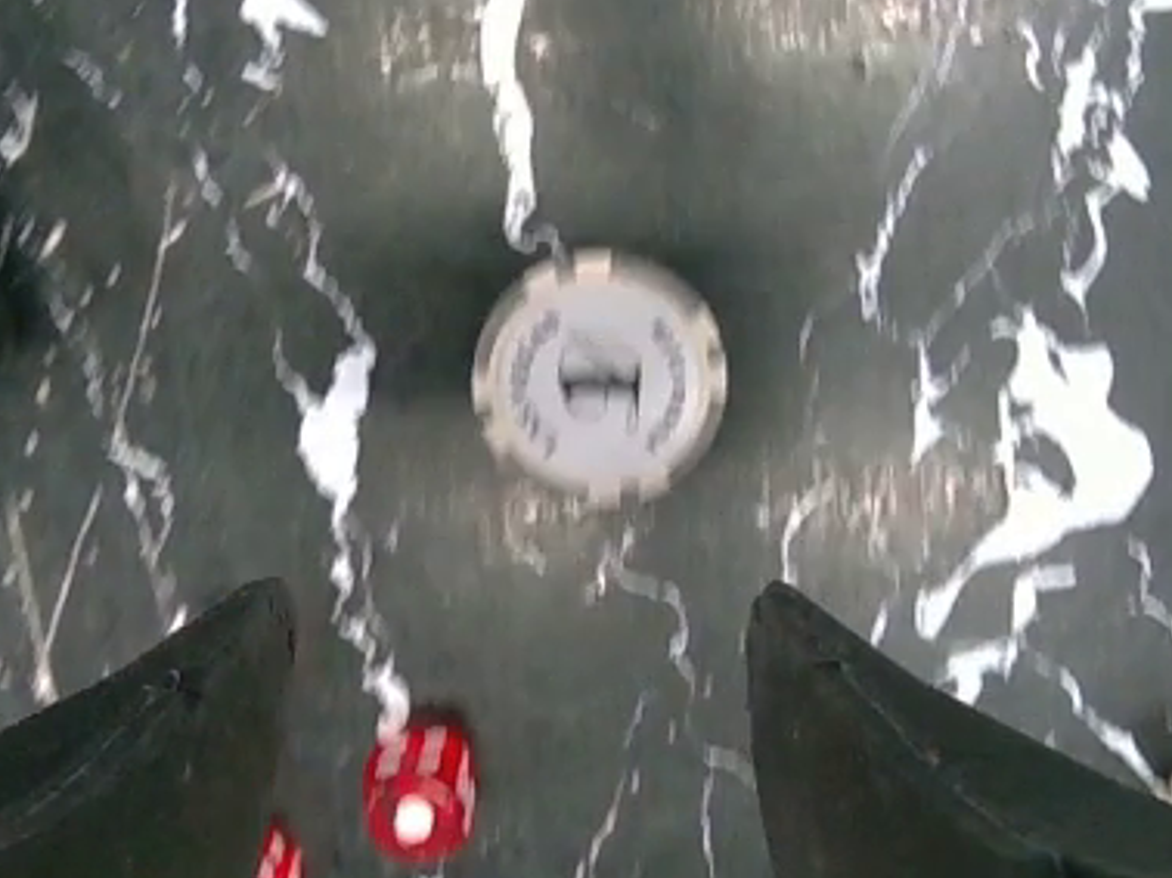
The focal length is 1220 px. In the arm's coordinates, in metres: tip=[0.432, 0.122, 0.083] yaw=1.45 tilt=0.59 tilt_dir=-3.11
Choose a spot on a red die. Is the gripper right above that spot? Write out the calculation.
Red die: pixel (417, 767)
Spot straight below the gripper: (546, 486)
Error right in the picture ≈ -0.023 m
Error up in the picture ≈ -0.056 m
Picture right, in the arm's axes = (cos(yaw), sin(yaw)) = (cos(1.45), sin(1.45)) = (0.121, 0.993)
Picture up, in the arm's axes = (-sin(yaw), cos(yaw)) = (-0.993, 0.121)
Move = error right · picture right + error up · picture up = -0.023 · (0.121, 0.993) + (-0.056) · (-0.993, 0.121) = (0.053, -0.030) m
Target = tip + move = (0.432, 0.122) + (0.053, -0.030) = (0.485, 0.092) m
Distance to move = √(0.053² + (-0.030)²) = 0.061 m
Lined up (within 0.02 m)? 0.061 ≥ 0.02, so no
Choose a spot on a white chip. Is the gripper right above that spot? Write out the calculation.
White chip: pixel (603, 386)
Spot straight below the gripper: (546, 486)
Error right in the picture ≈ 0.009 m
Error up in the picture ≈ 0.017 m
Picture right, in the arm's axes = (cos(yaw), sin(yaw)) = (cos(1.45), sin(1.45)) = (0.121, 0.993)
Picture up, in the arm's axes = (-sin(yaw), cos(yaw)) = (-0.993, 0.121)
Move = error right · picture right + error up · picture up = 0.009 · (0.121, 0.993) + 0.017 · (-0.993, 0.121) = (-0.016, 0.011) m
Target = tip + move = (0.432, 0.122) + (-0.016, 0.011) = (0.416, 0.133) m
Distance to move = √((-0.016)² + 0.011²) = 0.019 m
Lined up (within 0.02 m)? 0.019 < 0.02, so yes
